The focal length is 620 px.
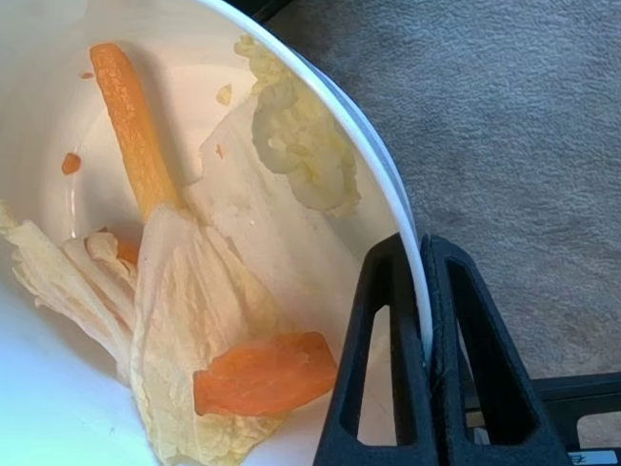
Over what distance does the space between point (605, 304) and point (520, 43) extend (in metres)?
0.34

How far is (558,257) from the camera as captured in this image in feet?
2.41

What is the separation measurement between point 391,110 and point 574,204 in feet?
0.81

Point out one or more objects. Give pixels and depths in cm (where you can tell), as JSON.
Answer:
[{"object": "scraps", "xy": [204, 311]}, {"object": "carpet", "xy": [614, 121], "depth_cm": 67.5}]

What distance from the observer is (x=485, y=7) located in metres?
0.68

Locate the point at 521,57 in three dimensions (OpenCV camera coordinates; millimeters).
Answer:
(238, -197, 684)

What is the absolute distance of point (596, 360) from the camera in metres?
0.75

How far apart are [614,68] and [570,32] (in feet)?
0.21

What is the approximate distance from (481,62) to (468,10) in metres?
0.06

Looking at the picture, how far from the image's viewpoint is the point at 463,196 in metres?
0.75

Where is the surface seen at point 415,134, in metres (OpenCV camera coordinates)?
(0.128, -0.118, 0.740)

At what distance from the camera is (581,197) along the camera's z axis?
708mm

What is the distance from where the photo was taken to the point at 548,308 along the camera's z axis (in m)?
0.76

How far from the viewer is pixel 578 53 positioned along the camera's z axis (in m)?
0.67

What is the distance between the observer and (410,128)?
73.9cm
